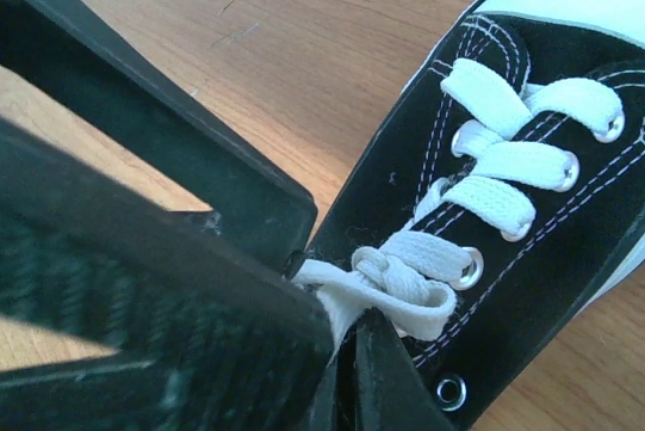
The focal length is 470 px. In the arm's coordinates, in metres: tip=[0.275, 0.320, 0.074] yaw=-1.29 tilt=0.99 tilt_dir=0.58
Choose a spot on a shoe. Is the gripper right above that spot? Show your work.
Shoe: at (625, 211)
Spot straight below the gripper: (344, 339)
Error right in the picture ≈ 0.059 m
Error up in the picture ≈ 0.028 m
Picture right, in the arm's axes = (cos(yaw), sin(yaw)) = (cos(-1.29), sin(-1.29)) = (0.277, -0.961)
Picture up, in the arm's axes = (-sin(yaw), cos(yaw)) = (0.961, 0.277)
Move = error right · picture right + error up · picture up = 0.059 · (0.277, -0.961) + 0.028 · (0.961, 0.277) = (0.043, -0.049) m
Target = tip + move = (0.275, 0.320) + (0.043, -0.049) = (0.318, 0.271) m
Distance to move = √(0.043² + (-0.049)²) = 0.065 m
Lined up (within 0.02 m)? 0.065 ≥ 0.02, so no
